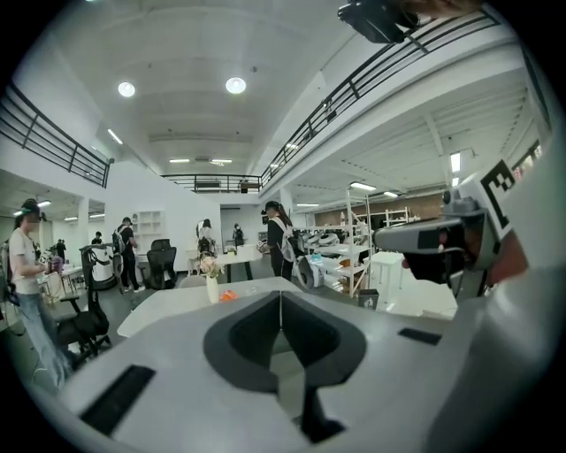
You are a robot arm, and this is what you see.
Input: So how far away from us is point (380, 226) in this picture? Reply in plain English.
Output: About 6.12m.
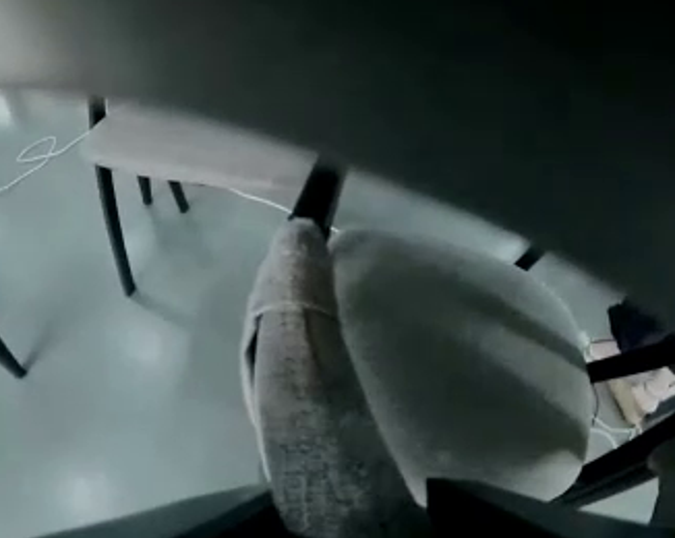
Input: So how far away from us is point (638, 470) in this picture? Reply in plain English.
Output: About 0.27m.
